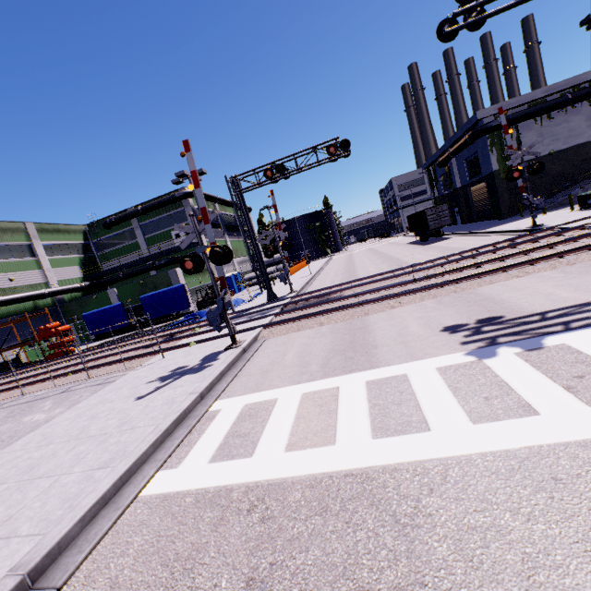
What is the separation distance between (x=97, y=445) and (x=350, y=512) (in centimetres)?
578

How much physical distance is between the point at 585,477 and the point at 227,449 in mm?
4794

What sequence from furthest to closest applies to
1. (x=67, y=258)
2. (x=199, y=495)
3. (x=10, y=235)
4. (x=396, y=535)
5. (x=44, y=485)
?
(x=67, y=258)
(x=10, y=235)
(x=44, y=485)
(x=199, y=495)
(x=396, y=535)

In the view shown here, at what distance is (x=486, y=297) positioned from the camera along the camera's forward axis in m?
9.09

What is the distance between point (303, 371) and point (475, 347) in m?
3.95

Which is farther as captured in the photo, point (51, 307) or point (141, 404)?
point (51, 307)

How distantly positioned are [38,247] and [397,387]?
142ft

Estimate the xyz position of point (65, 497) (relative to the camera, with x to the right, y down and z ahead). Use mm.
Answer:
(-3746, 3281, 4805)

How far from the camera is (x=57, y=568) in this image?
369 centimetres

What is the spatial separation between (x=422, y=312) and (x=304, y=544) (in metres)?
7.80

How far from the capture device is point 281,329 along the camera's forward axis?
488 inches

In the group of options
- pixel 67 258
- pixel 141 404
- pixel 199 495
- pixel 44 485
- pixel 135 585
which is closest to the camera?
pixel 135 585

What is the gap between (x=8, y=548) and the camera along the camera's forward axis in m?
4.00

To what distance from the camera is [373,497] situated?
3.44 metres

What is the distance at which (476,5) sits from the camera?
8.20 m

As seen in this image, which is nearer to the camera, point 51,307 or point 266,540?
point 266,540

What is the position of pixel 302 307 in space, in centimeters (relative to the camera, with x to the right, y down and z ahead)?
(35, 58, 1486)

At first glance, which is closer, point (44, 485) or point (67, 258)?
point (44, 485)

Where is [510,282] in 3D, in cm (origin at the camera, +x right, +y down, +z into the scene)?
(720, -45, 991)

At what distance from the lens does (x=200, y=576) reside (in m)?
3.12

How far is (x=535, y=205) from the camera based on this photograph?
1825 cm

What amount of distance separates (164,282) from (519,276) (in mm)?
30839

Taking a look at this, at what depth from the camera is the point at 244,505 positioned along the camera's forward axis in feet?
12.7
